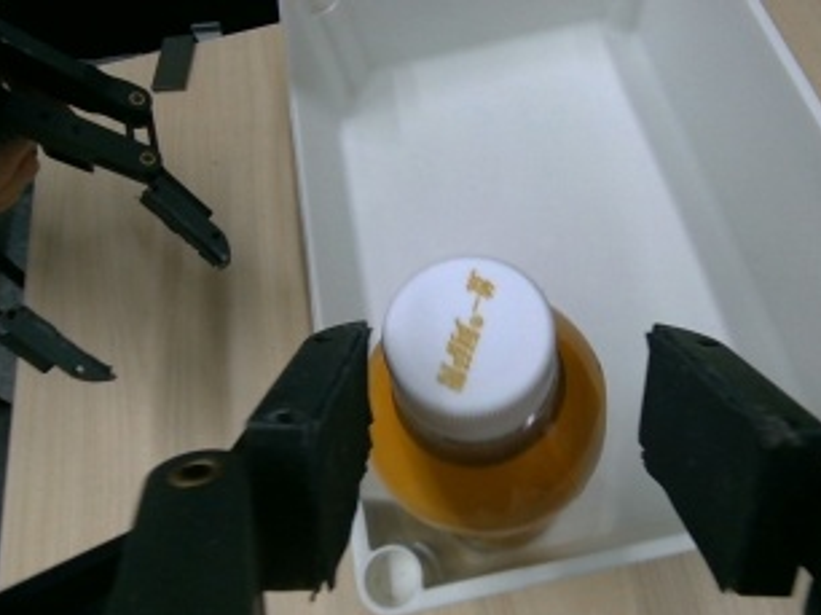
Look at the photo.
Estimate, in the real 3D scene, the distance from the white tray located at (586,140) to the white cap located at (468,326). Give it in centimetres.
27 cm
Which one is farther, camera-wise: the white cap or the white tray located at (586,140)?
The white tray
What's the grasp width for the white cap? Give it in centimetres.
2 cm
